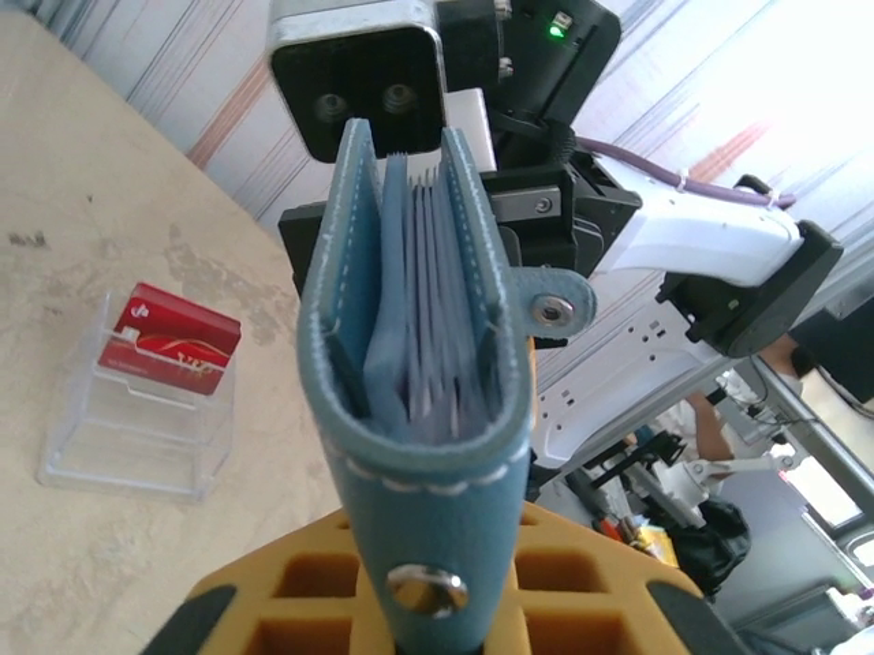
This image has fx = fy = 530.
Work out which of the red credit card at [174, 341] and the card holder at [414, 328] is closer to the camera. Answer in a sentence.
Of the two, the red credit card at [174, 341] and the card holder at [414, 328], the one nearest the camera is the card holder.
